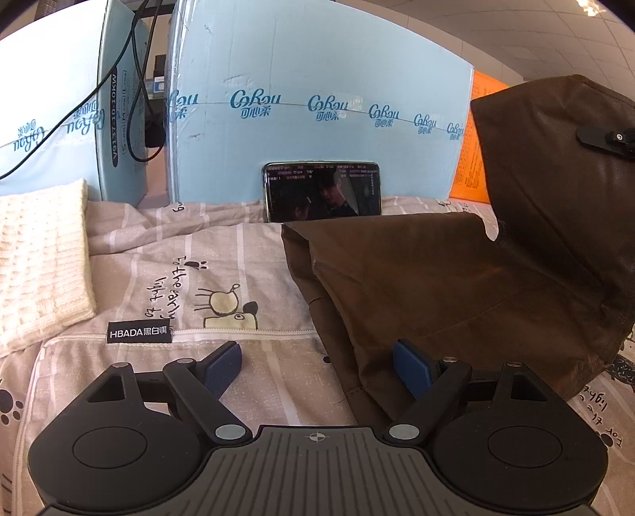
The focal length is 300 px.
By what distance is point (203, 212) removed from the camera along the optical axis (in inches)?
11.13

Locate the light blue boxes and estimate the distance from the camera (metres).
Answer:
(318, 99), 0.288 metres

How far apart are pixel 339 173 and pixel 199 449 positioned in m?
0.332

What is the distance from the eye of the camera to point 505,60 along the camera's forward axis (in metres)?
3.538

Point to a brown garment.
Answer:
(456, 285)

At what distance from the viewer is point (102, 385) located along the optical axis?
7.2 cm

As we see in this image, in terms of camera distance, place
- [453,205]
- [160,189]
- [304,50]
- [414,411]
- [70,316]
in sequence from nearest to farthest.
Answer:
1. [414,411]
2. [70,316]
3. [304,50]
4. [160,189]
5. [453,205]

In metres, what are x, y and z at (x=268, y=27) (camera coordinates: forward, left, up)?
(0.217, 0.050, 0.244)

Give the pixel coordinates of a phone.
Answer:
[321,190]

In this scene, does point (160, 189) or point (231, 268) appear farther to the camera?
point (160, 189)

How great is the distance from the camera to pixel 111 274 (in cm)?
19.8

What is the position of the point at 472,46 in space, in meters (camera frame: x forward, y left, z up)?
(3.432, -2.642, 3.883)

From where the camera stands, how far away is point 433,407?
0.069m

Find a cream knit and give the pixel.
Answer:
[40, 258]

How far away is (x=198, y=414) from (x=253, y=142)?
10.92 inches

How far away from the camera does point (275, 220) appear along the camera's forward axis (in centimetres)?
31.0

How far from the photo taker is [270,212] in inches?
12.07

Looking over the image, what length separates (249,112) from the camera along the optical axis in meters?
0.262

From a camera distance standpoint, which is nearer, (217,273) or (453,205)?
(217,273)

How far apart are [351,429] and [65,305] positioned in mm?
191

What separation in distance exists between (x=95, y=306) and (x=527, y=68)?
6324mm
